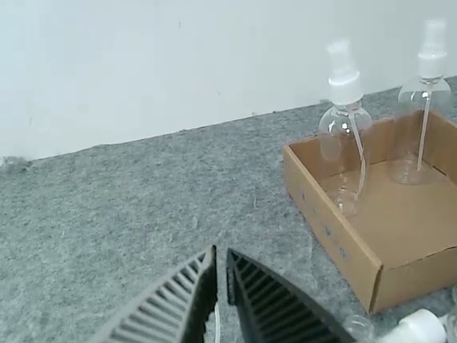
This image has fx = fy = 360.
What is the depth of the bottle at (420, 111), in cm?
31.4
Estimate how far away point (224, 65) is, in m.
0.442
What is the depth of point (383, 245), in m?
0.297
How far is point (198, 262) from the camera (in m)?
0.114
